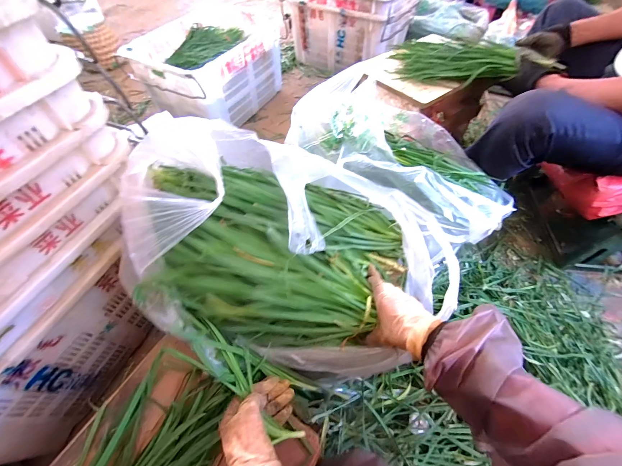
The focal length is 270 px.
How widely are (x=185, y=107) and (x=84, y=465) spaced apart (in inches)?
49.12

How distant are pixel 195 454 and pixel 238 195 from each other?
387 mm

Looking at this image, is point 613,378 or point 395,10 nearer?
point 613,378

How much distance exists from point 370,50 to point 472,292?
4.403 ft

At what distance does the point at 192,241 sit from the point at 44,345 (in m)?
0.390

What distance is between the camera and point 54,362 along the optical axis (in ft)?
1.794

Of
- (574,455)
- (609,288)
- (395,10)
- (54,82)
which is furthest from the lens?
(395,10)

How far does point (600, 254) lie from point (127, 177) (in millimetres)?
1253

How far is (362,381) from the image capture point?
22.27 inches

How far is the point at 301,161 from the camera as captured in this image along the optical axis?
20.33 inches

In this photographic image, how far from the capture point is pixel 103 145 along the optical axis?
52.7 centimetres

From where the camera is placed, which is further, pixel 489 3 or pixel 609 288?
pixel 489 3

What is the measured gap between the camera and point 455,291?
393 millimetres

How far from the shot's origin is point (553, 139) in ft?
1.947

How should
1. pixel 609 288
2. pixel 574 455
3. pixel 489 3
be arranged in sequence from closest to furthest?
pixel 574 455 < pixel 609 288 < pixel 489 3

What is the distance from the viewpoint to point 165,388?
1.384ft

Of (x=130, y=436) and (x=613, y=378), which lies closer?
(x=130, y=436)

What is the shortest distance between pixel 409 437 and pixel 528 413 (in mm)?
410

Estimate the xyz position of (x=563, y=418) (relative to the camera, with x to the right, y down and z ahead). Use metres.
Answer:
(0.224, 0.164, 0.236)

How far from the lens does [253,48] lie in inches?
47.27

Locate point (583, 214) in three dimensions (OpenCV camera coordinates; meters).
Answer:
(0.763, -0.053, 0.744)

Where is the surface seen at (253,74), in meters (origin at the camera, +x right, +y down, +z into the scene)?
(-0.274, -0.758, 1.272)

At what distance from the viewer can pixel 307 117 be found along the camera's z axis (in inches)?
28.63
